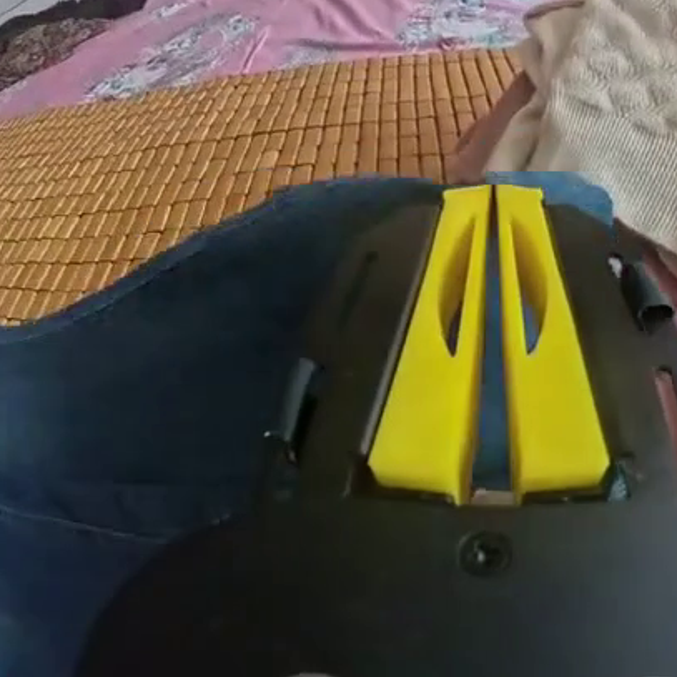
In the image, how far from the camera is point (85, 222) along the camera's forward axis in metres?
0.543

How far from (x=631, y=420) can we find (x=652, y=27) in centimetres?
29.0

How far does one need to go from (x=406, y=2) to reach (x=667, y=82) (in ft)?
2.514

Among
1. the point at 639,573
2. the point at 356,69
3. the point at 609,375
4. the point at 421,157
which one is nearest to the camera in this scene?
the point at 639,573

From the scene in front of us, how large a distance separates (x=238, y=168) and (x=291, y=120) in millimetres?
103

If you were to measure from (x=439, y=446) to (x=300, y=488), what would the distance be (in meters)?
0.021

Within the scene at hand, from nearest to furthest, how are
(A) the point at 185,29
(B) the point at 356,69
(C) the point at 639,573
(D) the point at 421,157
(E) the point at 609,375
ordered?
(C) the point at 639,573 → (E) the point at 609,375 → (D) the point at 421,157 → (B) the point at 356,69 → (A) the point at 185,29

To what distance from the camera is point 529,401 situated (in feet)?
0.223

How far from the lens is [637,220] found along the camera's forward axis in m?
0.205

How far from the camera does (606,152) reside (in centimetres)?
21.5

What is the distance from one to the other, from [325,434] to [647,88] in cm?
27.3

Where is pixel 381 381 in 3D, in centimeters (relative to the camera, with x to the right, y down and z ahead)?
(0.7, 0.7, 7.7)

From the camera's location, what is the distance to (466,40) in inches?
24.15

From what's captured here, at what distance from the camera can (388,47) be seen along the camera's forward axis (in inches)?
25.46

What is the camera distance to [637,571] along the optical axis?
0.045 m

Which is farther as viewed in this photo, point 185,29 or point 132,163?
point 185,29

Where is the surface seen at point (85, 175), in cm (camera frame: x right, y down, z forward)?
(-36.6, -19.3, 60.5)

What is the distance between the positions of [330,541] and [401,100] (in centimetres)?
58.5

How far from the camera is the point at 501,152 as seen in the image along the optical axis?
270 millimetres

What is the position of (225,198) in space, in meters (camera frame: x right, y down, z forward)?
(-0.128, -0.143, 0.501)

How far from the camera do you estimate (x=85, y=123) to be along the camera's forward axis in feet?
2.331

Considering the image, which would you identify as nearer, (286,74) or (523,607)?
(523,607)

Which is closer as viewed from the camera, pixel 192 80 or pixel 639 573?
pixel 639 573
